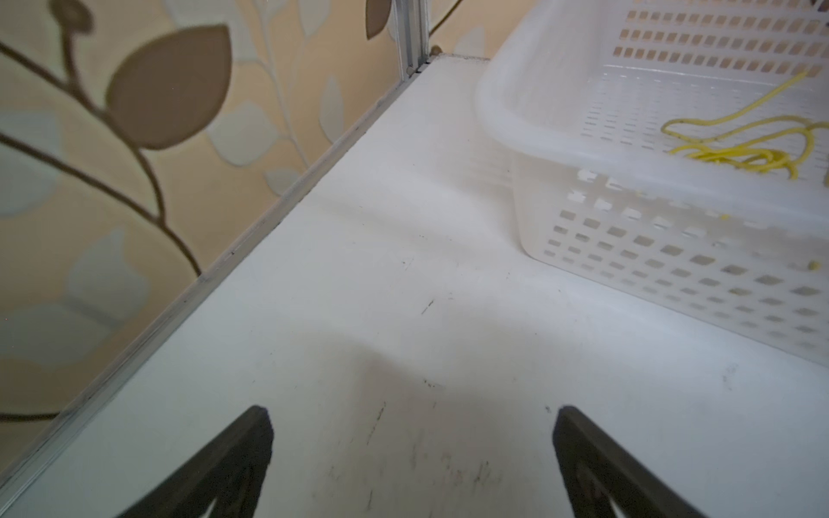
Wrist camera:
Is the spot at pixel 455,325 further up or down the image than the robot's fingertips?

up

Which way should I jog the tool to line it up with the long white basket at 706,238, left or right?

right

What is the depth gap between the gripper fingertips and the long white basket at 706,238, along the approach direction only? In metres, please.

0.034 m

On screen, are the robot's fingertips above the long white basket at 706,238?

no

